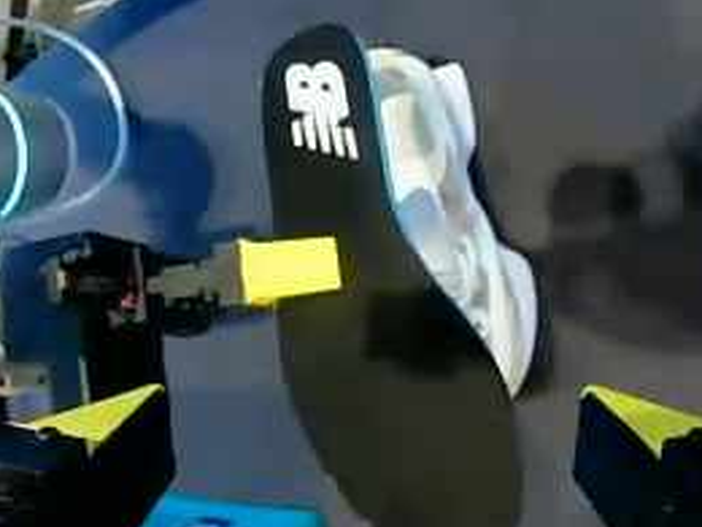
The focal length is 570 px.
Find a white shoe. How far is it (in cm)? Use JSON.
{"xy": [484, 277], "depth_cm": 39.4}
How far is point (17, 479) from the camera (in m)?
0.060
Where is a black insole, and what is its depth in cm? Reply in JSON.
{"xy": [400, 404], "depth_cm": 22.1}
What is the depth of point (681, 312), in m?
0.387
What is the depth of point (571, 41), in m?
0.432
